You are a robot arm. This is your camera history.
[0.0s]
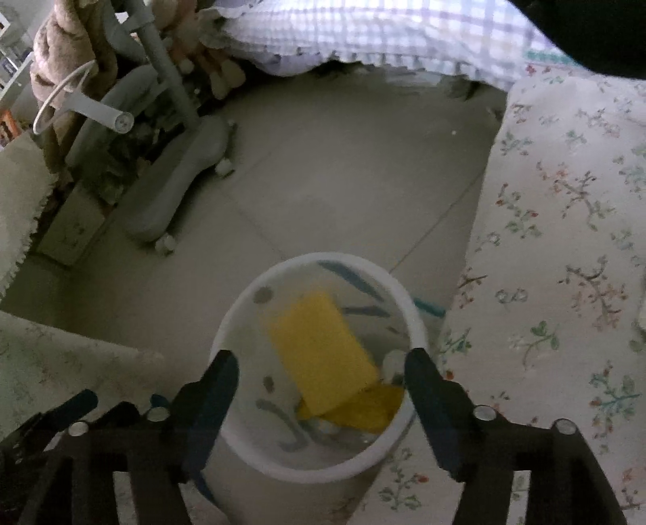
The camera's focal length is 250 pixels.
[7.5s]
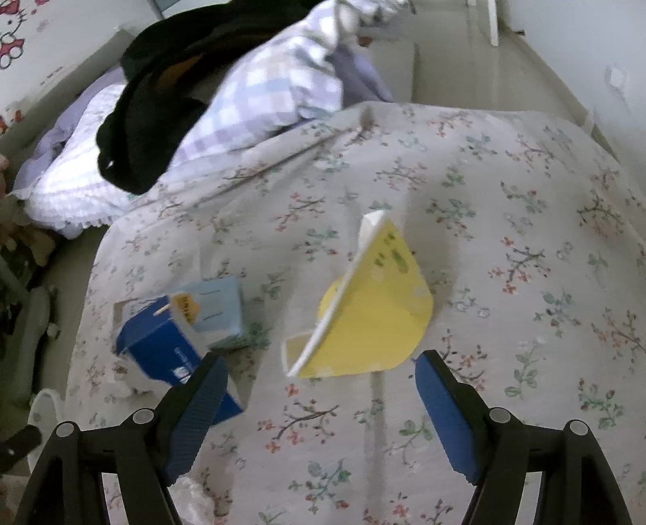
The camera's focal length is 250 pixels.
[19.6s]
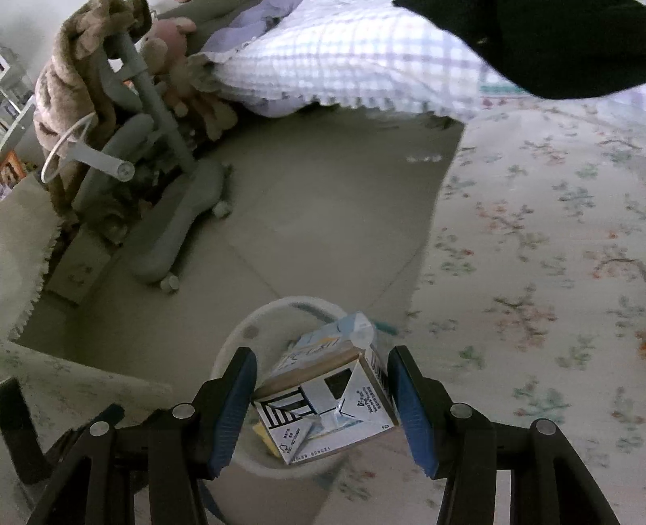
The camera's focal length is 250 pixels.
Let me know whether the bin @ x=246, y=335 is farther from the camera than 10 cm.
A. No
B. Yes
B.

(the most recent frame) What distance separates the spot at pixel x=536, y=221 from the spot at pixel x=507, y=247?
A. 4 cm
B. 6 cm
A.

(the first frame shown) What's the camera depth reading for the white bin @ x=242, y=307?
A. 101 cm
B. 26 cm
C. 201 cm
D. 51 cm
B.

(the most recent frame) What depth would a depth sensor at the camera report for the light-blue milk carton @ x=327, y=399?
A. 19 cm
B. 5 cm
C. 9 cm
C.

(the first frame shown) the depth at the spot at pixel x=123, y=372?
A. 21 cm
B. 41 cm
B.

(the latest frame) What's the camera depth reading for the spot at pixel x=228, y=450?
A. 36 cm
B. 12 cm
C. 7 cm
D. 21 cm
C.

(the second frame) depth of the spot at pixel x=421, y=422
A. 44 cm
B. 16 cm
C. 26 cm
B.

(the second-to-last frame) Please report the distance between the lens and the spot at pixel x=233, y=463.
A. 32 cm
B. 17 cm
B.

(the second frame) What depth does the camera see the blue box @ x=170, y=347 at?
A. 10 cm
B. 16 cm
B.

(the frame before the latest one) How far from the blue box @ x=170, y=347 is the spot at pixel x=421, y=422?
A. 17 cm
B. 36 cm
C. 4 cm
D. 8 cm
A.

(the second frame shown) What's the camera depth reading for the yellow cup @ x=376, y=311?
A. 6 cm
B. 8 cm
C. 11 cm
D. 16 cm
D.

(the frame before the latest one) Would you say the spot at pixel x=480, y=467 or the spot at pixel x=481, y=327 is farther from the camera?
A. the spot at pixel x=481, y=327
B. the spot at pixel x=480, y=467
A.

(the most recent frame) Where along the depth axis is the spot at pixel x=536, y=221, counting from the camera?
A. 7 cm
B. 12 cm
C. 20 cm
C.

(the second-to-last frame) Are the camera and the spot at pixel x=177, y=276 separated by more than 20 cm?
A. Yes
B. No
A.

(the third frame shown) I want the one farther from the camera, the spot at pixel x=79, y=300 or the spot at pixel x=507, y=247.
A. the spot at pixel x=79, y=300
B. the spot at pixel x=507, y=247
A.

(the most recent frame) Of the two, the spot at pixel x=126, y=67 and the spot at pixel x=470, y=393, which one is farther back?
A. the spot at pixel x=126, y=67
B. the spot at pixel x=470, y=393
A.

